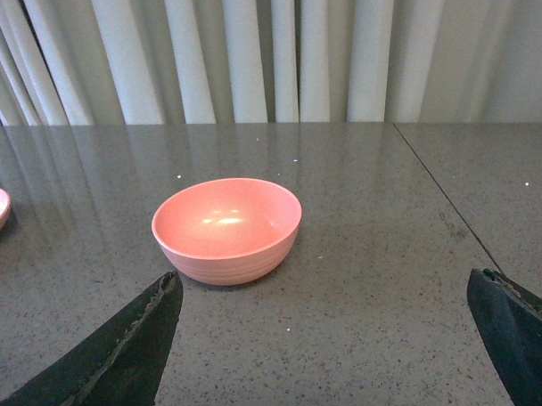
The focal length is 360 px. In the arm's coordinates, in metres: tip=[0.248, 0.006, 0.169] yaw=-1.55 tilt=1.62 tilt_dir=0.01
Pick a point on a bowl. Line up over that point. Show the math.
Bowl: at (225, 231)
Where the gripper would land: below the image
Error right in the image ≈ -0.078 m
Error up in the image ≈ 0.248 m
Image right, in the arm's axes = (cos(yaw), sin(yaw)) = (cos(-1.55), sin(-1.55)) = (0.021, -1.000)
Image up, in the arm's axes = (-sin(yaw), cos(yaw)) = (1.000, 0.021)
Move = error right · image right + error up · image up = -0.078 · (0.021, -1.000) + 0.248 · (1.000, 0.021) = (0.246, 0.083) m
New position = tip + move = (0.248, 0.006) + (0.246, 0.083) = (0.494, 0.089) m
Distance to move = √(0.246² + 0.083²) = 0.260 m
Lined up before the move (within 0.02 m)? 0.260 ≥ 0.02, so no
